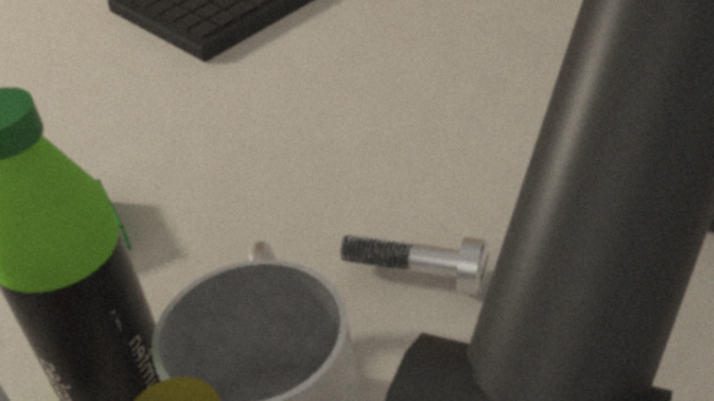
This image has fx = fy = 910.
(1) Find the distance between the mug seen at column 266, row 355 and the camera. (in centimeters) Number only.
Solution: 45.8
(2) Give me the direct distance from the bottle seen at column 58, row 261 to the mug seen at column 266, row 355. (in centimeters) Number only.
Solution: 12.9
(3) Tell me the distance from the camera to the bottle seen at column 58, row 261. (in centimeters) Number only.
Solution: 36.7
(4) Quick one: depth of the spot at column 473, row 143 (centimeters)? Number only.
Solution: 59.0
